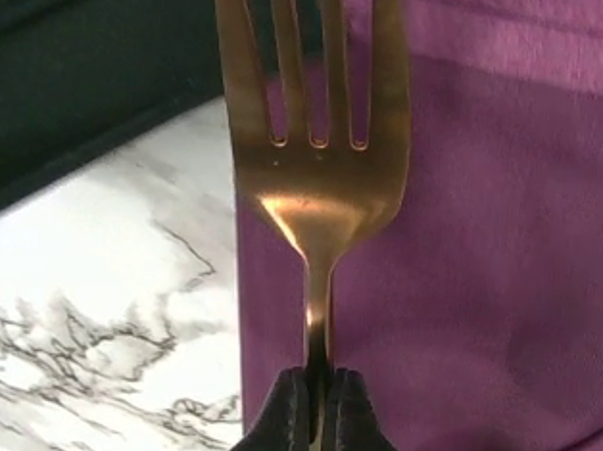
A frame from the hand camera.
(1) So is the surface at <14, 212> further from the camera than 0.1 metres, would you say? Answer yes or no.
Solution: Yes.
(2) So is the surface at <469, 332> further from the camera than 0.3 metres, would you say? Answer yes or no.
Solution: No.
(3) So is the surface at <602, 423> further from the camera than 0.064 metres, would you say? Answer yes or no.
Solution: Yes.
(4) So is the surface at <200, 361> further from the camera than 0.1 metres, would you say? Answer yes or no.
Solution: Yes.
(5) So is the surface at <25, 350> further from the camera than 0.4 metres, would you say? Answer yes or no.
Solution: No.
(6) So is the surface at <552, 58> further from the camera than 0.2 metres, would you say? Answer yes or no.
Solution: No.
